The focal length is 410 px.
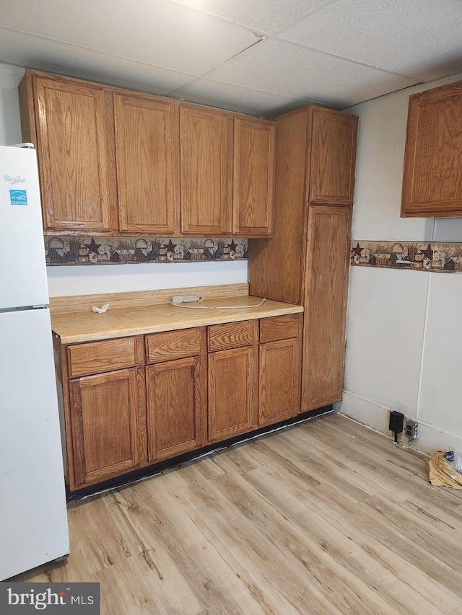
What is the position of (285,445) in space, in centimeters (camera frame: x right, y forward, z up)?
(37, 276, -94)

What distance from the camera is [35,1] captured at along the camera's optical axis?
1.56 m

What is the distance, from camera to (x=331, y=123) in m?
2.73

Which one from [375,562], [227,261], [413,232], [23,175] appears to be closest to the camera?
[23,175]

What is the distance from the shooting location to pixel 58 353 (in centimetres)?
203

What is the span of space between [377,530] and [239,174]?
7.35ft

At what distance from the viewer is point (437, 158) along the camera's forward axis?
2150 millimetres

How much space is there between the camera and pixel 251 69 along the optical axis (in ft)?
7.29

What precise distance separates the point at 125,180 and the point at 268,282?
1.30 metres

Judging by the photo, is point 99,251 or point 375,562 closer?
point 375,562

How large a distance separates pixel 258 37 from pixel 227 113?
2.59ft

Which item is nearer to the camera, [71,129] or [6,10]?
[6,10]

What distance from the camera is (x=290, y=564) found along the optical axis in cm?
178

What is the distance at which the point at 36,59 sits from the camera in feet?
6.92

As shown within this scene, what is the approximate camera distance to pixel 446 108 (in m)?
2.08

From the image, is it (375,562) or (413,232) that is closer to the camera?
(375,562)

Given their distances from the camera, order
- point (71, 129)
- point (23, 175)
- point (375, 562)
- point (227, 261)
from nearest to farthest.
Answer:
point (23, 175)
point (375, 562)
point (71, 129)
point (227, 261)

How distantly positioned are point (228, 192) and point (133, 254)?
763mm

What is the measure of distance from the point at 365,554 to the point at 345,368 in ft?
4.97

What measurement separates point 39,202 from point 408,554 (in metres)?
2.17

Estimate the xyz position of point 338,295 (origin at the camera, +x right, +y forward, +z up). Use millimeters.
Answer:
(799, 3016, 91)

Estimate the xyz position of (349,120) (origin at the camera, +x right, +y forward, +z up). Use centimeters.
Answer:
(82, 281, 129)

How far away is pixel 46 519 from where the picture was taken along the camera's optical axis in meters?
1.68
